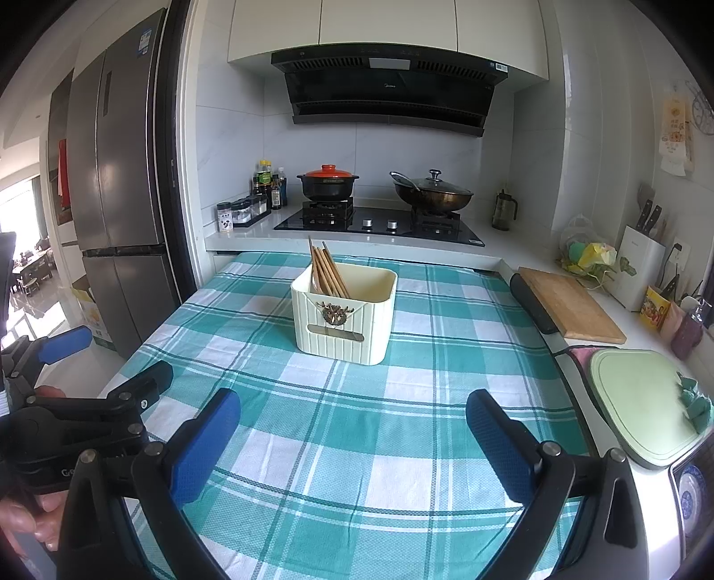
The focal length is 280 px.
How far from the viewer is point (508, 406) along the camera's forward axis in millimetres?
370

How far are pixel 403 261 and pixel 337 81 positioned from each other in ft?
2.708

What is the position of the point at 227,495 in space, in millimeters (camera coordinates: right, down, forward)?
(-149, 224, 247)

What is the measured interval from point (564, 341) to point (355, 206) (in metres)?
1.140

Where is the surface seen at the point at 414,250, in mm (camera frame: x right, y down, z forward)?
(190, -175, 811)

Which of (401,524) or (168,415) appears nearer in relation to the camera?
(401,524)

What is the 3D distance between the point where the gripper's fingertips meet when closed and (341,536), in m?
0.229

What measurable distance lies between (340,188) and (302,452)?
3.081 feet

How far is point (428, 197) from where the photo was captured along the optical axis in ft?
2.920

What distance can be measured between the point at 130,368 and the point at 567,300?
0.976 meters

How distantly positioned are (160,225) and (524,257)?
131.9 cm

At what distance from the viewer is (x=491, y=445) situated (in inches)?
3.56

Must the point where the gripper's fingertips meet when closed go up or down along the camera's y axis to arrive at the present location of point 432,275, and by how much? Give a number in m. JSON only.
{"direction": "up", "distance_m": 0.132}

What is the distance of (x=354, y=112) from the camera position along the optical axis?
0.993 metres

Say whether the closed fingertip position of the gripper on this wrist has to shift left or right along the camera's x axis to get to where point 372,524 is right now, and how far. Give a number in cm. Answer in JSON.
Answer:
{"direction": "right", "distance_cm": 2.2}

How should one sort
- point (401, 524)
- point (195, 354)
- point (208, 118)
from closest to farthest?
point (401, 524), point (195, 354), point (208, 118)

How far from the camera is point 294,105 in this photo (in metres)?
0.968

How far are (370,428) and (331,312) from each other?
0.180m

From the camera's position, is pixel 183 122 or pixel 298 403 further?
pixel 183 122

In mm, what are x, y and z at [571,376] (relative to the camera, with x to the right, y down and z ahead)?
(399, 124, 368)

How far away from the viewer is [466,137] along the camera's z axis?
1.053 metres

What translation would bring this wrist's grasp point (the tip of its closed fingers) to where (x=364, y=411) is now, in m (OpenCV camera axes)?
(0.017, 0.113, 0.249)

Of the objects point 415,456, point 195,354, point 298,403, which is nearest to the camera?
point 415,456

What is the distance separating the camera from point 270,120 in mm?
1112

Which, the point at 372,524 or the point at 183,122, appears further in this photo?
the point at 183,122

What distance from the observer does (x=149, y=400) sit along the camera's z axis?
0.110 m

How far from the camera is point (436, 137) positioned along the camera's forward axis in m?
1.081
